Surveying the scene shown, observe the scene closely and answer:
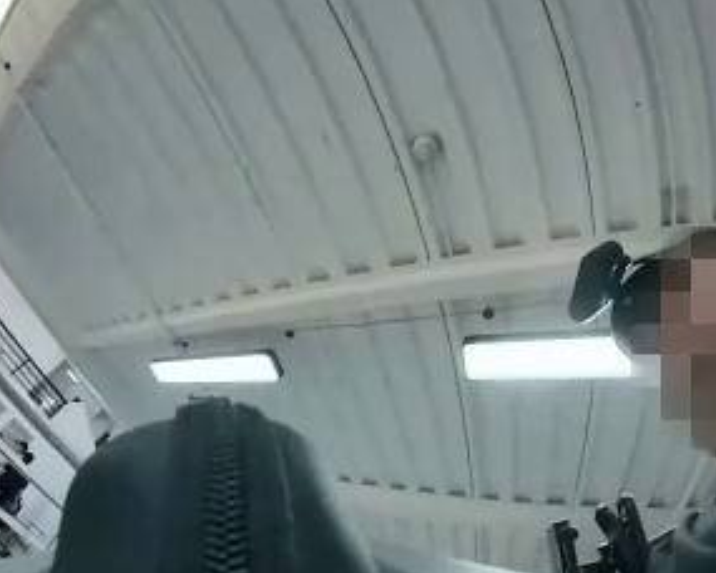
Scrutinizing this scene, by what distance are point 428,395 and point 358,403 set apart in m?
0.517

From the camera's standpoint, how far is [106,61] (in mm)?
1718

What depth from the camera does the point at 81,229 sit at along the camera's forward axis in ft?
8.179

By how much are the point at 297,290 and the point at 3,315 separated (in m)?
8.628

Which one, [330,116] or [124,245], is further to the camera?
[124,245]

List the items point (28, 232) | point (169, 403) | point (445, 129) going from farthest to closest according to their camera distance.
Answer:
point (169, 403), point (28, 232), point (445, 129)

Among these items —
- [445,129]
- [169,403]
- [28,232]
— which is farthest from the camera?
[169,403]

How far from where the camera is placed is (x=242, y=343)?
2.676 meters

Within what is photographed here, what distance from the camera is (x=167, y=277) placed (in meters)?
2.542

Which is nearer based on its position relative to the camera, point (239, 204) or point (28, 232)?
point (239, 204)

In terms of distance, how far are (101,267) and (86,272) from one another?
10.59 inches

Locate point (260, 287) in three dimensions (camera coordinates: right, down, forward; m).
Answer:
(-0.599, -0.001, 2.351)

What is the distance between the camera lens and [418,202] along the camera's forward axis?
1.817 meters

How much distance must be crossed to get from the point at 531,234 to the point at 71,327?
13.030 feet

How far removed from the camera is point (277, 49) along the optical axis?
158.5 cm

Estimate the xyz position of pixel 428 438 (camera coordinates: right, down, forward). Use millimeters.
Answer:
(532, 1030, 2640)

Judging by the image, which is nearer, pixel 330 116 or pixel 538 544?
pixel 330 116

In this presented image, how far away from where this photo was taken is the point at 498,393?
2.246m

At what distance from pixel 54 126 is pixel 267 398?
2.647 meters

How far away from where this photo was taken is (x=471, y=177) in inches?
67.29

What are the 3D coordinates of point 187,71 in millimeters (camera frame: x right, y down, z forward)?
(-759, -1114, 1699)

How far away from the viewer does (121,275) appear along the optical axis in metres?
2.653

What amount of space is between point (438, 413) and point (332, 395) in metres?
0.736
